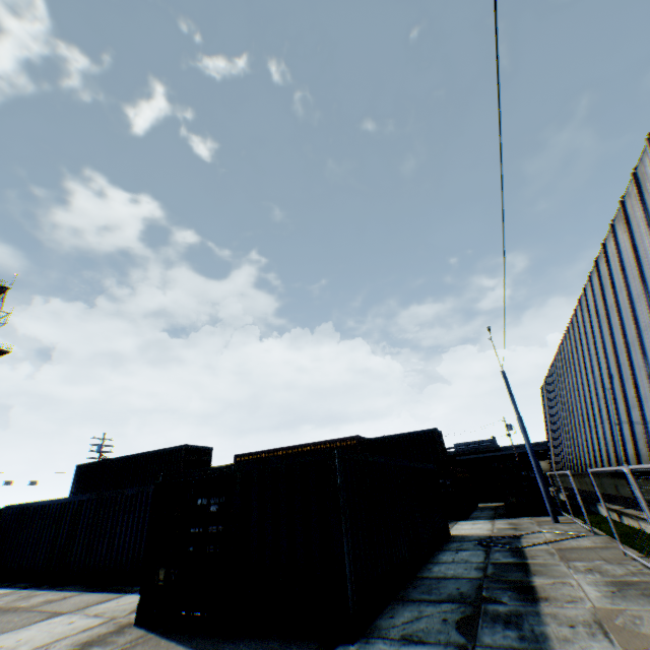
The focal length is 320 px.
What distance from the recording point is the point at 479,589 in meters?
7.31

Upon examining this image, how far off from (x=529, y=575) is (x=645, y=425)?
8.33 metres

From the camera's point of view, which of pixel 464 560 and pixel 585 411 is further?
pixel 585 411

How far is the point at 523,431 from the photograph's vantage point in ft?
57.9

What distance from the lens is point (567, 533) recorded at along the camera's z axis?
12766 mm

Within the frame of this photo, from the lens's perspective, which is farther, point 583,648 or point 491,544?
point 491,544

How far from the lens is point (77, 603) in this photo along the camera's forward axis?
9.30 metres

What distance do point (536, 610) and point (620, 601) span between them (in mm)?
1565

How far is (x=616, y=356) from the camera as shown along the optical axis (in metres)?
14.4

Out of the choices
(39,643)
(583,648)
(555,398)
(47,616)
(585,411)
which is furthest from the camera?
(555,398)

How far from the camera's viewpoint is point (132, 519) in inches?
477

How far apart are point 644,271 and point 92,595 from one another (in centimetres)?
2100

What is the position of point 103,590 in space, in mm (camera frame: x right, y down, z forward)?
(-7250, 8676, 10617)

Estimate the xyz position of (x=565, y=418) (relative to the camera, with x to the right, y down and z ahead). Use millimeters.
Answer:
(19169, 7498, 25938)

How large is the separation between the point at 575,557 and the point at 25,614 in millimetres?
15179

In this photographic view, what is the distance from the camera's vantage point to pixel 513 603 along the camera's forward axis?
249 inches

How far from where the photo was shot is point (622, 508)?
1452cm

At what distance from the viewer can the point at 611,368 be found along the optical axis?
15.1 meters

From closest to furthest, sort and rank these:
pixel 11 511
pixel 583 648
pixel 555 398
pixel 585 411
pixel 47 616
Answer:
pixel 583 648, pixel 47 616, pixel 11 511, pixel 585 411, pixel 555 398

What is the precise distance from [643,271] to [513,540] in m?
10.9

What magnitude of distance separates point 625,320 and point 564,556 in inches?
372

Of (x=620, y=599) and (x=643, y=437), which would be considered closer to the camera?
(x=620, y=599)

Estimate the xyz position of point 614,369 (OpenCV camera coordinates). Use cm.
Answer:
(1314, 200, 1473)
